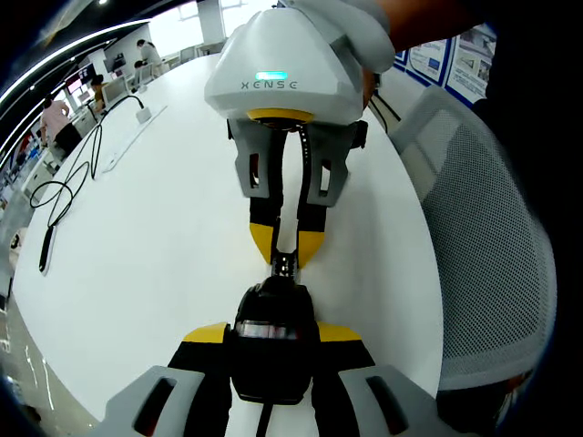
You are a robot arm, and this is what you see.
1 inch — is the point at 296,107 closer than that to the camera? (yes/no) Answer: no
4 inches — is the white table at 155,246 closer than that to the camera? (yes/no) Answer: no
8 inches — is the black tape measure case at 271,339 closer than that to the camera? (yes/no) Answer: yes
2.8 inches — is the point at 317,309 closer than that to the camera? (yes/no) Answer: no
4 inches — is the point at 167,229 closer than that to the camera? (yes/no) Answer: no
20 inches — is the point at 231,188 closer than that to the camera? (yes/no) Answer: yes
